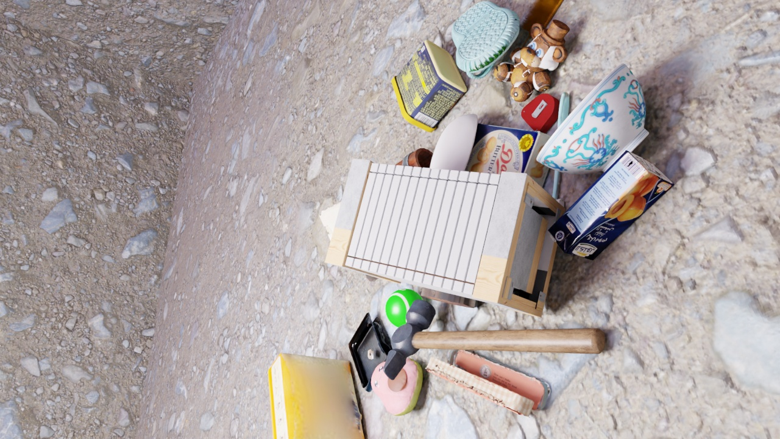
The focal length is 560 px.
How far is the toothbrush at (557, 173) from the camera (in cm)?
75.6
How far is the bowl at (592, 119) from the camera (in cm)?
65.4
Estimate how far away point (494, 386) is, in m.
0.716
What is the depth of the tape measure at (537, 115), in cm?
80.6
